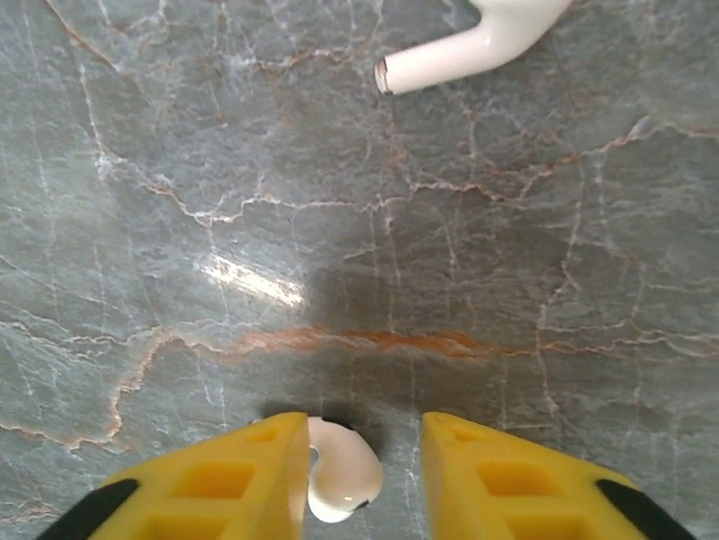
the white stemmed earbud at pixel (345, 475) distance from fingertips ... 10 millimetres
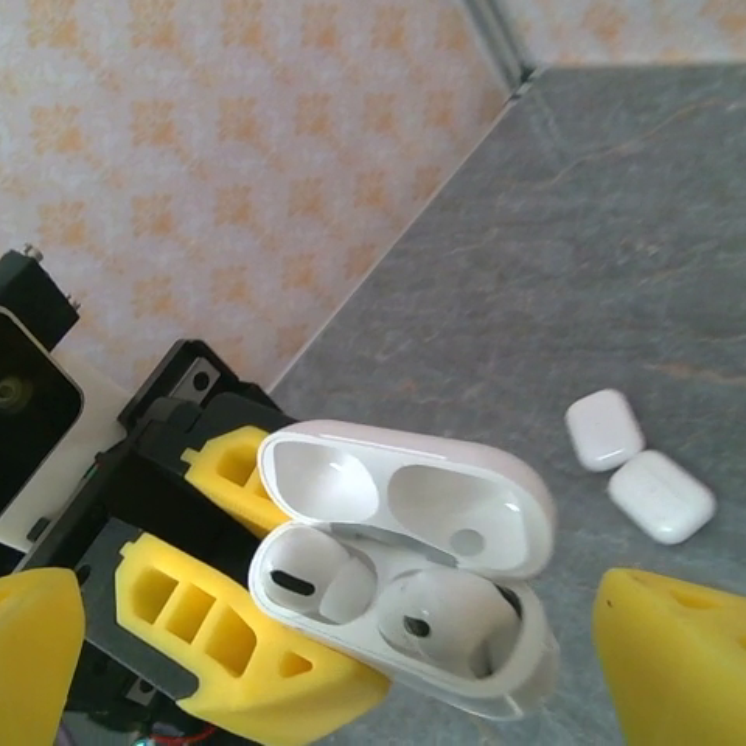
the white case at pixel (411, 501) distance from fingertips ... 23 millimetres
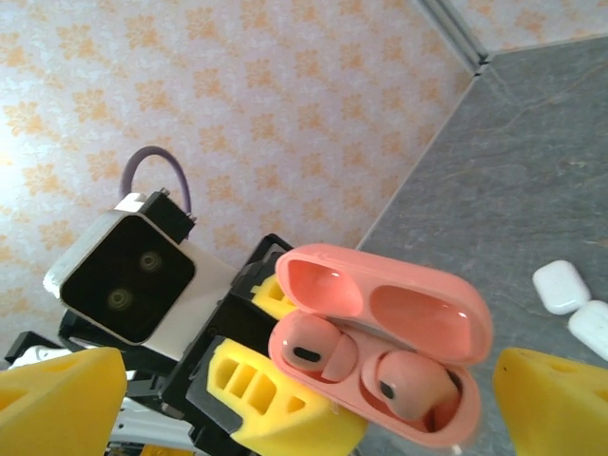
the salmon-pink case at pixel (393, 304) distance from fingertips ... 26 millimetres
